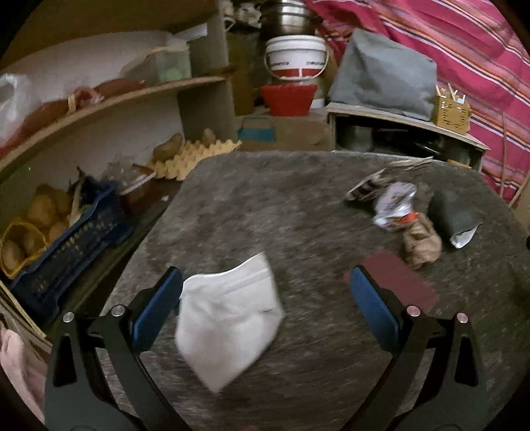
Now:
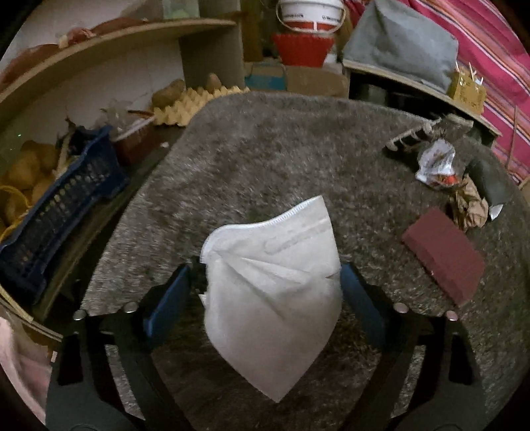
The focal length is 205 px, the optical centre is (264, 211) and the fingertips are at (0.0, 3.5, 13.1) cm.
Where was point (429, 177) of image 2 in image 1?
[387, 220]
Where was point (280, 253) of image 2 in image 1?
[230, 294]
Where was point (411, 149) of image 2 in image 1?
[366, 197]
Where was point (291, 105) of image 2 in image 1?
[267, 165]
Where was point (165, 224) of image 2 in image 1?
[159, 271]
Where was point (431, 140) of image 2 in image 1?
[381, 187]
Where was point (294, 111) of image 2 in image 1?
[269, 171]
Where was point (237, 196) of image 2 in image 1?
[212, 251]
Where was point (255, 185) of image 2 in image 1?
[226, 242]
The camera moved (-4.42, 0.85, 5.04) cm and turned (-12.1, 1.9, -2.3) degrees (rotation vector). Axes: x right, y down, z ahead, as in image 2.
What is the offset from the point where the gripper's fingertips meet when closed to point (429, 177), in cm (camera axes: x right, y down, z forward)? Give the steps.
Same point in image 1: (387, 220)
Lens distortion: too large to triangulate
Estimated depth ≈ 17.7 cm
Right of the camera ≈ 19.0 cm
Down from the camera ≈ -4.0 cm
From the fingertips = (right, down, depth) - fingertips = (19.0, -4.0, 17.7) - (0.0, 3.5, 13.1) = (19.0, -7.5, 4.6) cm
Between the fingers? no
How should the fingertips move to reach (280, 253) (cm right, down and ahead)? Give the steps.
Same point in image 1: (230, 294)
Lens distortion: too large to triangulate
Estimated depth ≈ 11.3 cm
Right of the camera = (x - centre x) * depth / focal length = (280 - 264) * 11.3 / 205 = 0.9 cm
Down from the camera = (y - centre y) * depth / focal length = (253 - 211) * 11.3 / 205 = 2.3 cm
From the fingertips = (right, down, depth) - fingertips = (0.9, 2.3, 11.3) - (0.0, 3.5, 13.1) = (0.9, -1.2, -1.8) cm
Between the fingers? maybe
